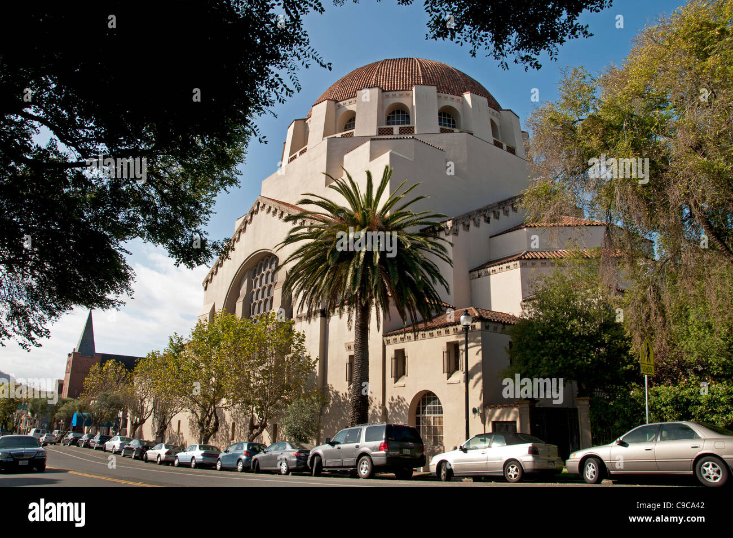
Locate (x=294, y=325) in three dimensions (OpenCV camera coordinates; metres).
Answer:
(-4.61, 3.62, 34.28)

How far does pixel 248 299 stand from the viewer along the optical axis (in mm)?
42406

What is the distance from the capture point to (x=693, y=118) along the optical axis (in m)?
13.6

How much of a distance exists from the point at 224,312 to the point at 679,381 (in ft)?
102

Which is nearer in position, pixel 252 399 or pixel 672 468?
pixel 672 468

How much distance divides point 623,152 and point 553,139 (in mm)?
2619

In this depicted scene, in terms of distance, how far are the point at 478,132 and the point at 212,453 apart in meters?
29.2

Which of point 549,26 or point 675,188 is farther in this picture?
point 675,188

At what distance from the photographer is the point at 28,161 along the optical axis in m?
9.12

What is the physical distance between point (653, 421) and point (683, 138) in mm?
9412

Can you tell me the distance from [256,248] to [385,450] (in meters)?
27.5

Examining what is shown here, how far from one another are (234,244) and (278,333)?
16.2 m

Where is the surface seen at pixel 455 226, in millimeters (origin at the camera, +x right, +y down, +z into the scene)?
(5182, -2485, 30984)

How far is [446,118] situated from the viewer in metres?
42.5

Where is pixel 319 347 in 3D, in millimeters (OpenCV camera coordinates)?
(-2764, 4657, 31750)

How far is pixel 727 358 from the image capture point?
17.0 m

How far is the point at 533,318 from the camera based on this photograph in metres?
22.1

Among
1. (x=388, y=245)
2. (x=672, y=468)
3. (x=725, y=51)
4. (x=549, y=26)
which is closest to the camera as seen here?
(x=549, y=26)

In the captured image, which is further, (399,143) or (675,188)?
(399,143)

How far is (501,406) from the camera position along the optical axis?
2158cm

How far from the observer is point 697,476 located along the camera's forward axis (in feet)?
35.4

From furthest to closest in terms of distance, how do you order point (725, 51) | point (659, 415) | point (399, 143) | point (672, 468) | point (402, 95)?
point (402, 95)
point (399, 143)
point (659, 415)
point (725, 51)
point (672, 468)

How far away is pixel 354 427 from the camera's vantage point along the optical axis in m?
17.5
